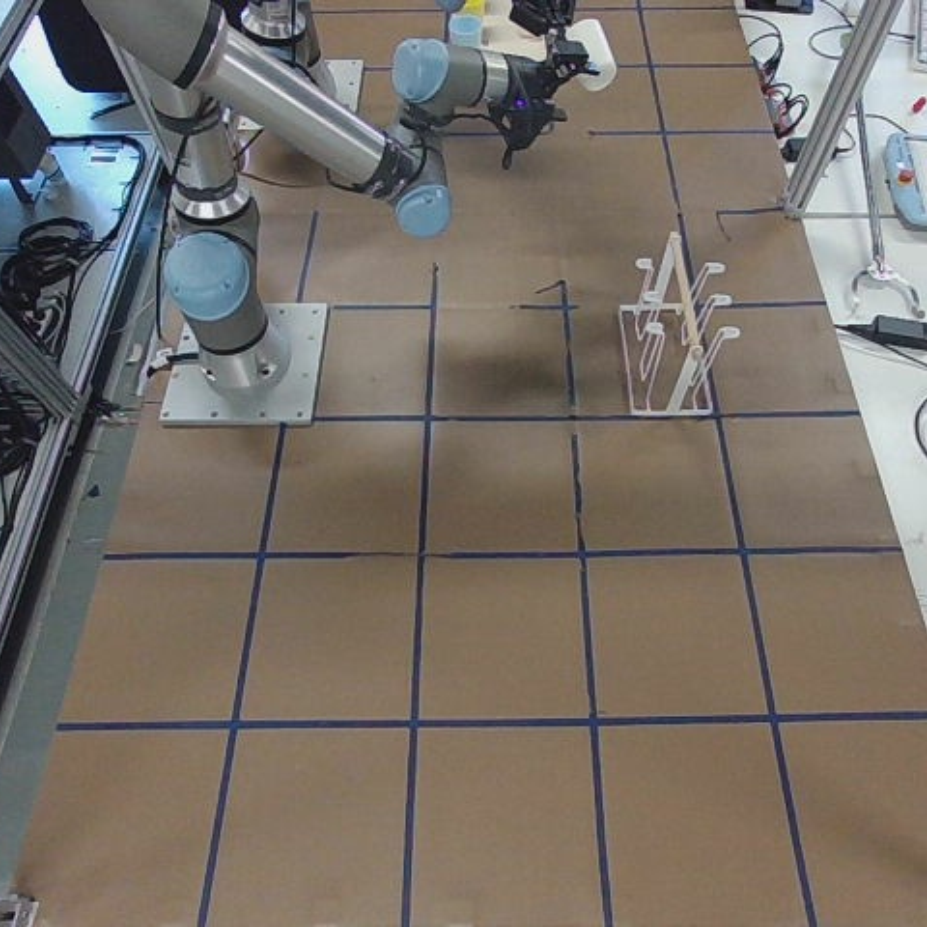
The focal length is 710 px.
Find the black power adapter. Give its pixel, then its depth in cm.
(912, 333), 134.2 cm
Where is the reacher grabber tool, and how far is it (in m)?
(879, 273), 1.411 m
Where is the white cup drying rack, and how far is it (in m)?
(686, 350), 1.025 m
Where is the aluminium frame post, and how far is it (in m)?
(870, 37), 1.099 m
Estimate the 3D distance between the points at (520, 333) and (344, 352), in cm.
31.2
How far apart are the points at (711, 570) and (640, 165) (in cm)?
89.3
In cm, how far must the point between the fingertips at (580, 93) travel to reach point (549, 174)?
34.6
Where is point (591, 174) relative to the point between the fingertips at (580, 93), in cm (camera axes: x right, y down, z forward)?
6.5, -0.5, 34.3
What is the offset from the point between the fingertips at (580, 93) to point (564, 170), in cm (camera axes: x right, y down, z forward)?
1.0, -1.7, 35.3
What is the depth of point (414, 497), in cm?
110.8
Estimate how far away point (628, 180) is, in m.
1.462
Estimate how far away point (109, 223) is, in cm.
233.7
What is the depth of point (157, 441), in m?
1.159
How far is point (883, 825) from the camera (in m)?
0.879
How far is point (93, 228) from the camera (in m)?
2.312
